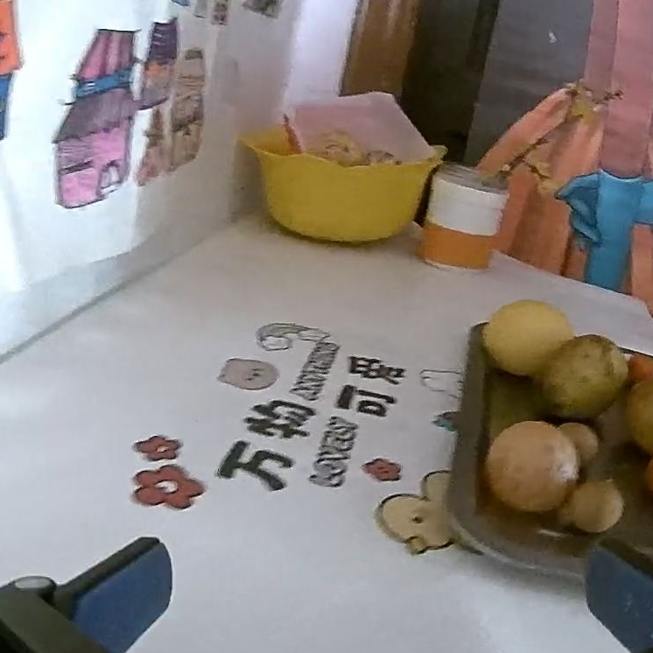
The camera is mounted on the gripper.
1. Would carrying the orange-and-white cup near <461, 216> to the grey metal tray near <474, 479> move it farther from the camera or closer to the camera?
closer
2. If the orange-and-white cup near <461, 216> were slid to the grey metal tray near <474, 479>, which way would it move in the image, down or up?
down
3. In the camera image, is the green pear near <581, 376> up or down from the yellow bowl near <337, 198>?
down
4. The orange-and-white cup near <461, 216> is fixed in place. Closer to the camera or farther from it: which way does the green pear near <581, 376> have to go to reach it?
farther
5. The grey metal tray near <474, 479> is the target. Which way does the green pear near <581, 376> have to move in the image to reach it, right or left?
left
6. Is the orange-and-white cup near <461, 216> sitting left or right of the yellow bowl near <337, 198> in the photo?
right
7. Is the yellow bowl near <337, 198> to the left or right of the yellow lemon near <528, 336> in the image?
left
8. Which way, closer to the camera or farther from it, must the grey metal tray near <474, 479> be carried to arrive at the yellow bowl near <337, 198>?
farther
